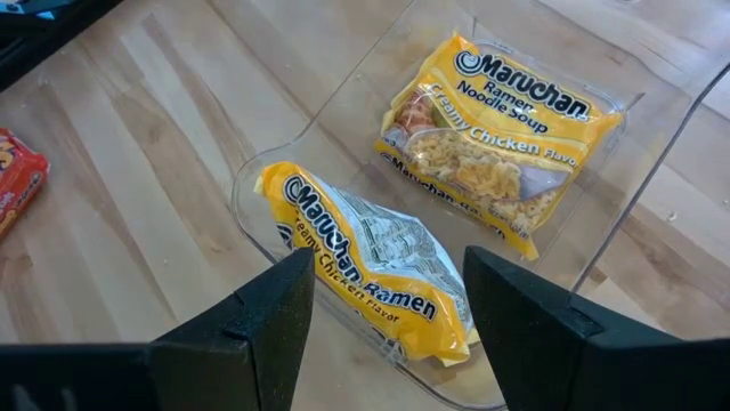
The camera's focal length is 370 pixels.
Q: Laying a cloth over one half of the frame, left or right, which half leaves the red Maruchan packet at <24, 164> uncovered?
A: Right.
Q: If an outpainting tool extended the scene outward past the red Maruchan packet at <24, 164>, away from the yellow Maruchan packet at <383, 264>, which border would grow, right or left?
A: Left.
